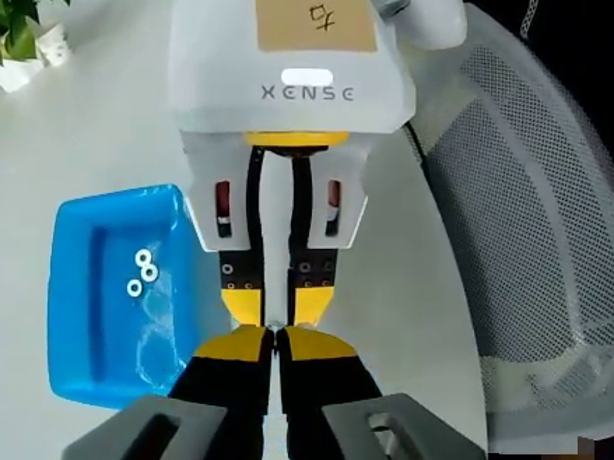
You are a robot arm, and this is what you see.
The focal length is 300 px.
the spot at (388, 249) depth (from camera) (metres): 0.26
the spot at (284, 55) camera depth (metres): 0.05
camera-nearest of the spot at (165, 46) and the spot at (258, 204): spot at (258, 204)
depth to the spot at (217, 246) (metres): 0.14
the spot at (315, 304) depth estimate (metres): 0.15
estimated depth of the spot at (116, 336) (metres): 0.20
